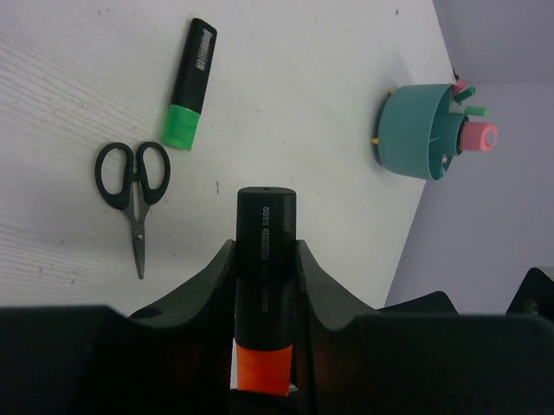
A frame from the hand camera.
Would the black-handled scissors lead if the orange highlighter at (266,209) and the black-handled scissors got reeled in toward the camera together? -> no
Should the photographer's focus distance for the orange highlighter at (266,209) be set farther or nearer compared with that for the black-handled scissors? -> nearer
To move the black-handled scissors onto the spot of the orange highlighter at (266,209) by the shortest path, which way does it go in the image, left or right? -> right
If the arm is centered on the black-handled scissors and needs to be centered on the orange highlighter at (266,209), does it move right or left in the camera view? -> right
